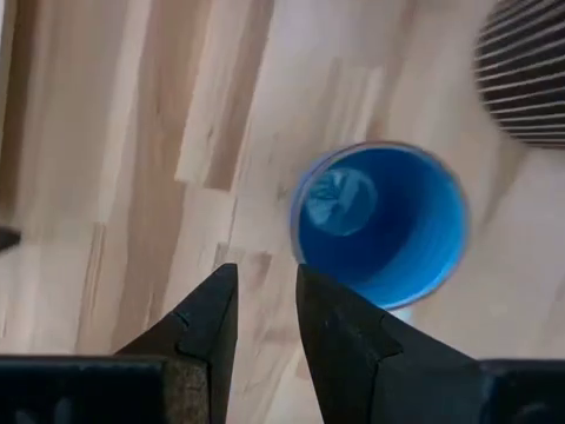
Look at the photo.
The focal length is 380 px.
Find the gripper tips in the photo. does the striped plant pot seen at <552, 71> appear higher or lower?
Higher

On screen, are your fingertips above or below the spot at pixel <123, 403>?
Above

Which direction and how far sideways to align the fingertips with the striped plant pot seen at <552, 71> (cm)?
right by 15.8

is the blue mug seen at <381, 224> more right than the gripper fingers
Yes

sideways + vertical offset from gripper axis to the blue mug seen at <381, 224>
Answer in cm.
right by 9.5, down by 4.6

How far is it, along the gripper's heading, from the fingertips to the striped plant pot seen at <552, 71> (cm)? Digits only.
12.0

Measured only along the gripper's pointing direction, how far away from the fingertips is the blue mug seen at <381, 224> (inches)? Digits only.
6.4

